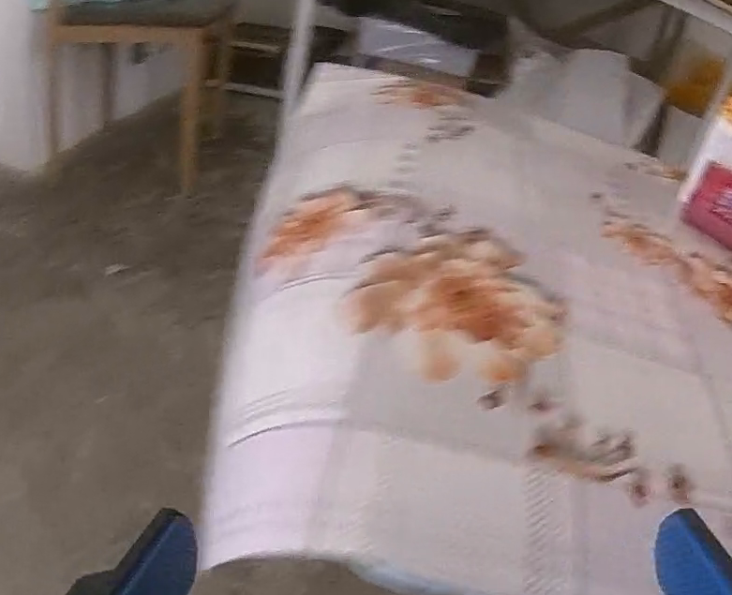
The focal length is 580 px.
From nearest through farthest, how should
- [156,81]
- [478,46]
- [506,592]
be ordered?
[506,592] → [478,46] → [156,81]

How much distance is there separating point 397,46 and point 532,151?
965 mm

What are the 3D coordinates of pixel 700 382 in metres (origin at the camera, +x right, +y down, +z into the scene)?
(0.187, 0.045, 0.282)

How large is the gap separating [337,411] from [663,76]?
6.727ft

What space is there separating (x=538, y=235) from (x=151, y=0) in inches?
46.50

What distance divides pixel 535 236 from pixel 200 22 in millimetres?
945

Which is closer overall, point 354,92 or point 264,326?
point 264,326

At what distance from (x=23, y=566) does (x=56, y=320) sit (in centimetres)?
45.5

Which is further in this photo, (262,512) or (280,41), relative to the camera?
(280,41)

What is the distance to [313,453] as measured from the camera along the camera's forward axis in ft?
0.689

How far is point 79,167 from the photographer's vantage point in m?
1.321

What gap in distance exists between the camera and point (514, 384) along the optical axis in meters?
0.252

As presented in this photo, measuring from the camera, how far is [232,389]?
0.263 metres

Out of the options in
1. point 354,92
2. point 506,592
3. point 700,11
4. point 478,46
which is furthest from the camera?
point 478,46

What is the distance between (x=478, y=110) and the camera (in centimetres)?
57.0

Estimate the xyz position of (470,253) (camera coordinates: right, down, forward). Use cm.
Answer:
(6.0, -2.6, 33.1)

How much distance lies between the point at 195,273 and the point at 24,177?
2.067 ft

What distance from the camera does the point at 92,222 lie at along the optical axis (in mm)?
1143

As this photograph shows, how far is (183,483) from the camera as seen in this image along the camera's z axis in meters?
0.708

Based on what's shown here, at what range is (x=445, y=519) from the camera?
19.0 cm

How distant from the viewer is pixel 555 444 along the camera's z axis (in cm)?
22.8

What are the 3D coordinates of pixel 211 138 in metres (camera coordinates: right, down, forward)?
(-0.436, -0.450, 1.540)

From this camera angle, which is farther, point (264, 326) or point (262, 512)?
point (264, 326)
